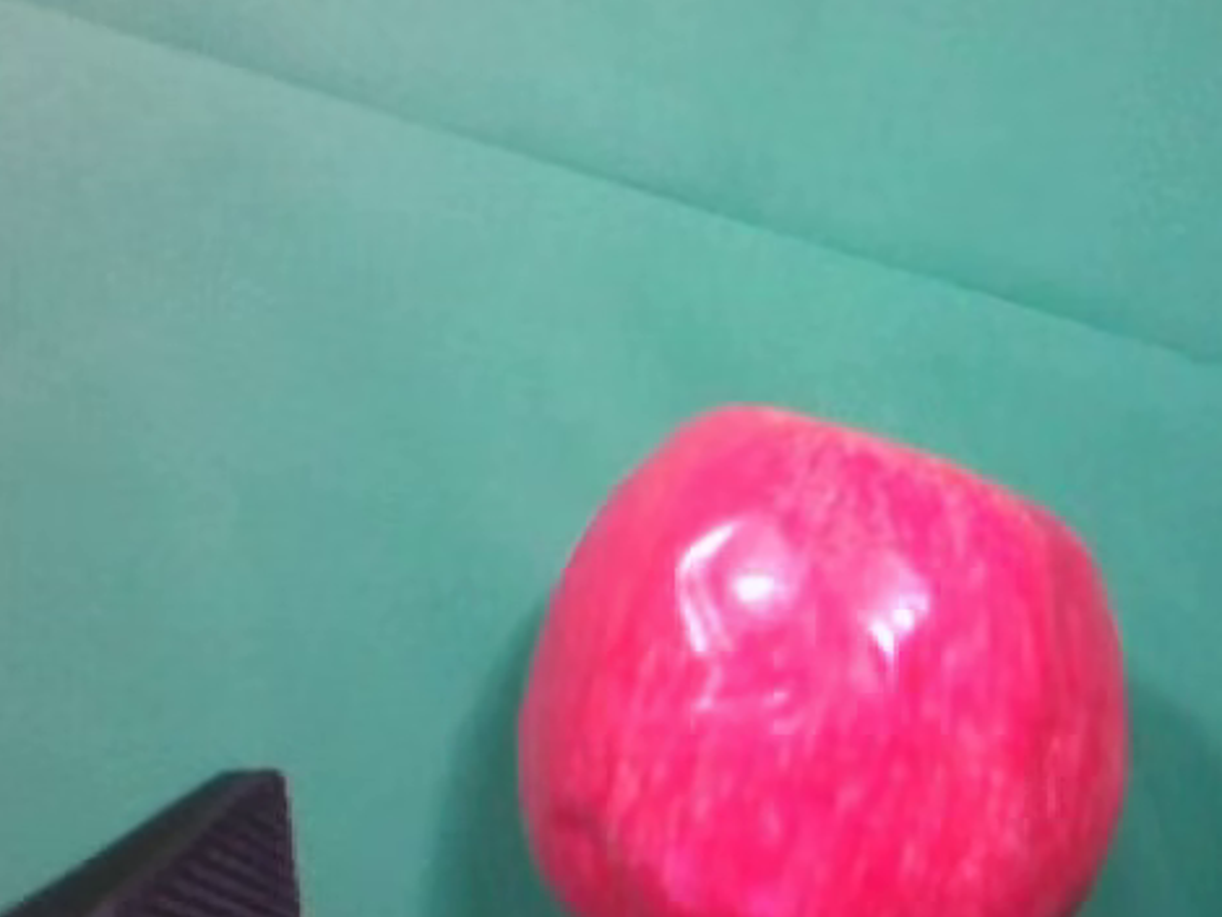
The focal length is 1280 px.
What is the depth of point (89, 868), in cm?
9.7
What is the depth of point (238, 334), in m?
0.206
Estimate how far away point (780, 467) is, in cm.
14.6
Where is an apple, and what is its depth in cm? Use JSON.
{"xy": [822, 722], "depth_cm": 13.2}
